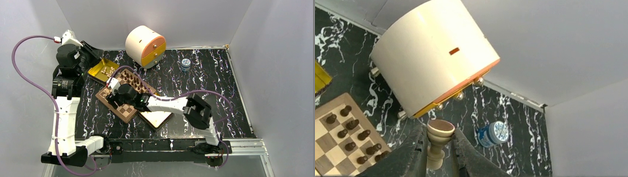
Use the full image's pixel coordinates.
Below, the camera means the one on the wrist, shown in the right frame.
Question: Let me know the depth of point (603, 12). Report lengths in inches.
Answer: 26.7 inches

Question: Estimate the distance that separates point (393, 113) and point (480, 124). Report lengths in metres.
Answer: 0.298 metres

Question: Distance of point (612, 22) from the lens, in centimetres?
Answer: 70.9 centimetres

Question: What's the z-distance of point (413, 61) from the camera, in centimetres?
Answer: 48.2 centimetres

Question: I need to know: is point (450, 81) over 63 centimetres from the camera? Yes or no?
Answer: No

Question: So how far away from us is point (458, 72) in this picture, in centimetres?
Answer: 47.4 centimetres

